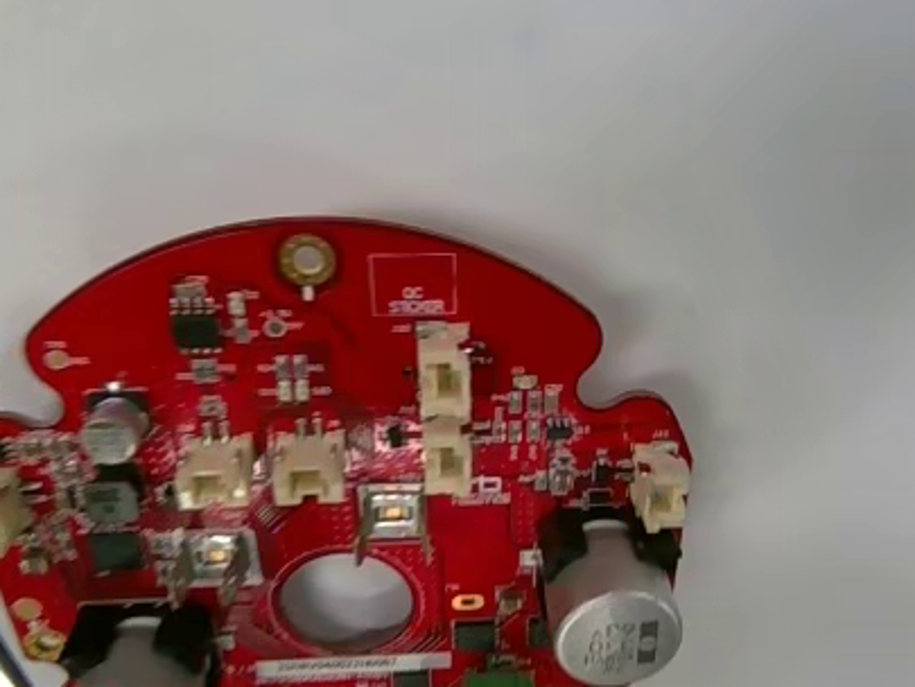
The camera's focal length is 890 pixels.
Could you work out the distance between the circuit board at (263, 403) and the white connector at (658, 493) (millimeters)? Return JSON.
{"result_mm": 49}
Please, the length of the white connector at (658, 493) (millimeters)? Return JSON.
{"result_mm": 10}
